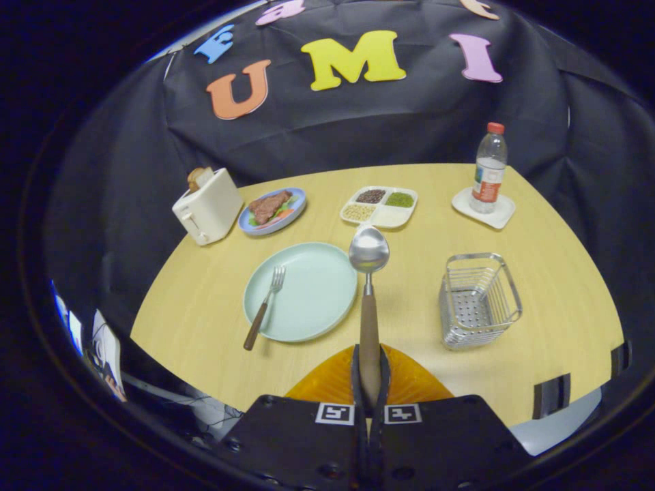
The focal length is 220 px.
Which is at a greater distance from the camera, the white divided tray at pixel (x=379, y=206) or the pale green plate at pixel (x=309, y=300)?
white divided tray

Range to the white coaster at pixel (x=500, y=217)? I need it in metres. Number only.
0.344

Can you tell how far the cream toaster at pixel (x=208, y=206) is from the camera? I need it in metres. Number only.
0.527

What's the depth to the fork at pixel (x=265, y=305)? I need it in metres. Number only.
0.334

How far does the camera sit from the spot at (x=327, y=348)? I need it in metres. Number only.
0.273

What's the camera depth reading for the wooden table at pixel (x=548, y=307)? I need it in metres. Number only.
0.187

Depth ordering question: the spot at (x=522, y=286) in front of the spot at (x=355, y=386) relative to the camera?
No

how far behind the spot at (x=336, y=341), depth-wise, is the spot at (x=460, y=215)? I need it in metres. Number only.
0.121

